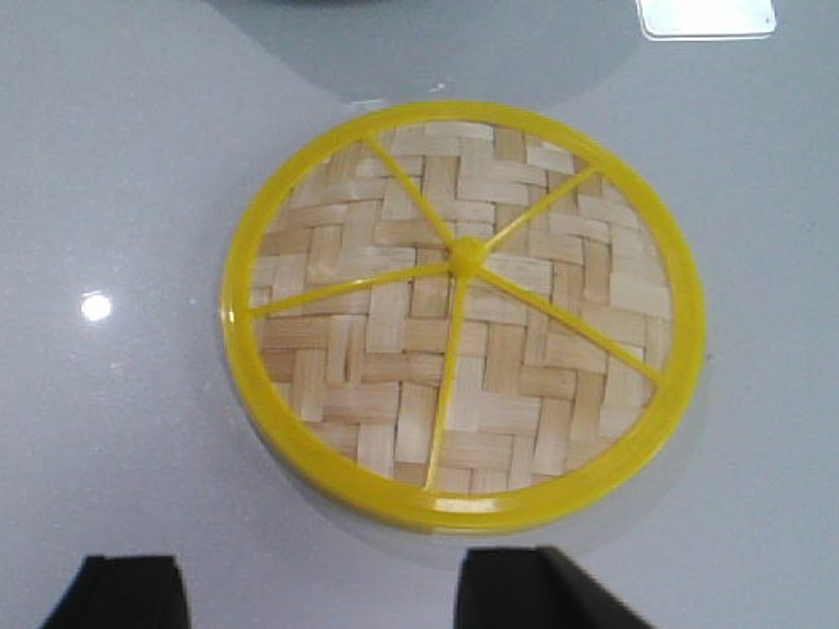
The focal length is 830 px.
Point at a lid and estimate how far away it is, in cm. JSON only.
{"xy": [463, 297], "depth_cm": 36.2}
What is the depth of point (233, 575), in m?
0.358
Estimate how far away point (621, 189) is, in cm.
40.4
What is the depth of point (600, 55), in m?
0.467
